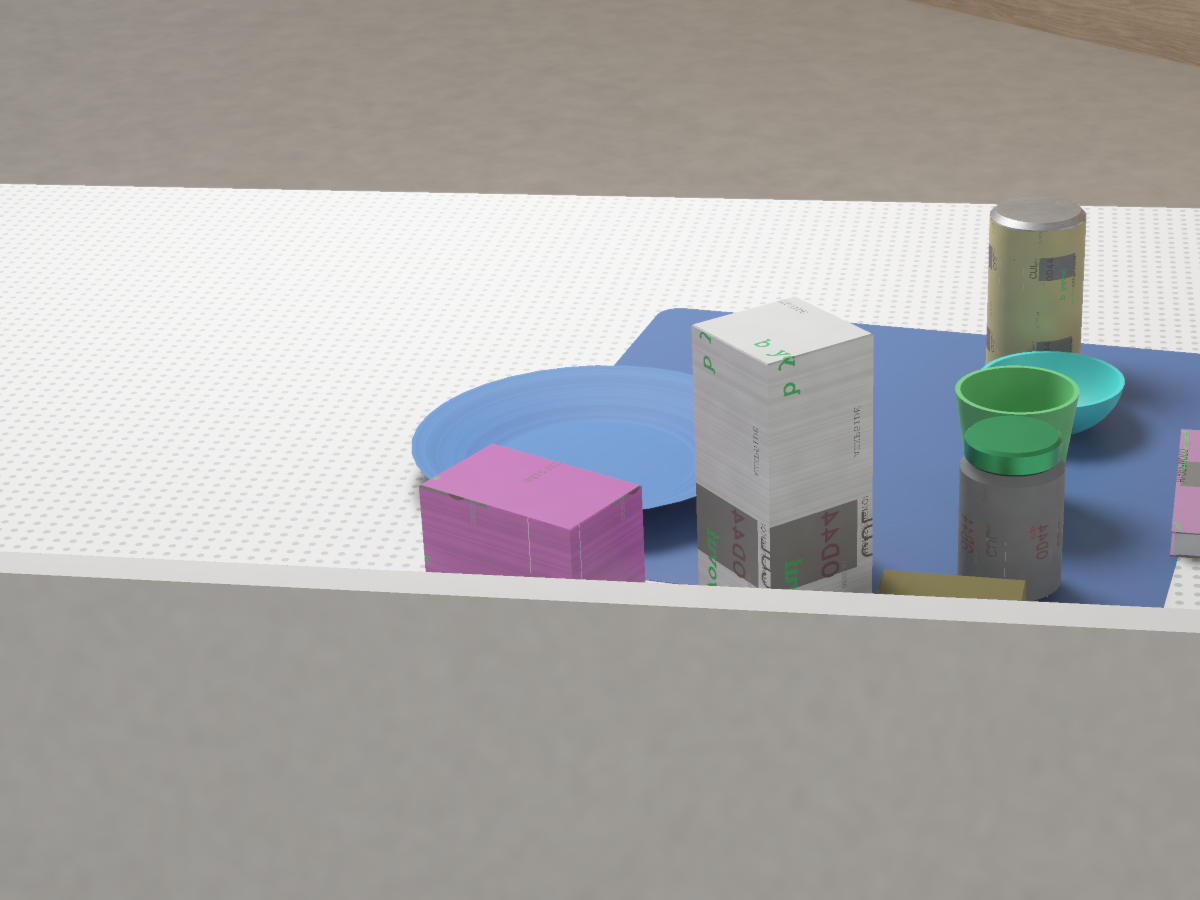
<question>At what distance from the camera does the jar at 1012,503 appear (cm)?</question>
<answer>142cm</answer>
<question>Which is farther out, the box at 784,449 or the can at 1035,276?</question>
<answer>the can</answer>
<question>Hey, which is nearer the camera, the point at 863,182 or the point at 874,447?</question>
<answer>the point at 874,447</answer>
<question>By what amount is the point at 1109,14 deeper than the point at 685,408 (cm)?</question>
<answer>357cm</answer>
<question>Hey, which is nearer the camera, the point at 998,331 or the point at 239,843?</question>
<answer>the point at 239,843</answer>
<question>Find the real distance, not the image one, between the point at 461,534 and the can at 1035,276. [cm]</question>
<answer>48cm</answer>
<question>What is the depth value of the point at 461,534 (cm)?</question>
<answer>146cm</answer>
